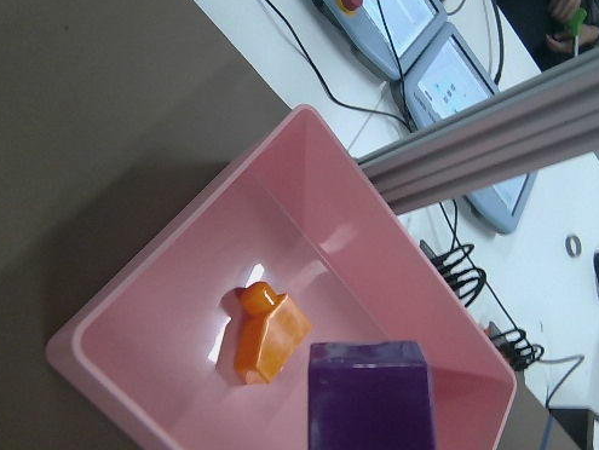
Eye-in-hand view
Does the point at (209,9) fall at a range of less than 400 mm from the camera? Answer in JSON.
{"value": false}

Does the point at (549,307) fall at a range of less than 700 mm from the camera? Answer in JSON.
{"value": false}

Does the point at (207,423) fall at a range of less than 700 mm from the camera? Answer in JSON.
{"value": true}

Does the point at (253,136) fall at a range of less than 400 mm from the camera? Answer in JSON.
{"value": false}

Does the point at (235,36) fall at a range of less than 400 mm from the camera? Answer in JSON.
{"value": false}

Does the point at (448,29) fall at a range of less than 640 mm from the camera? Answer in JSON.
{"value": false}

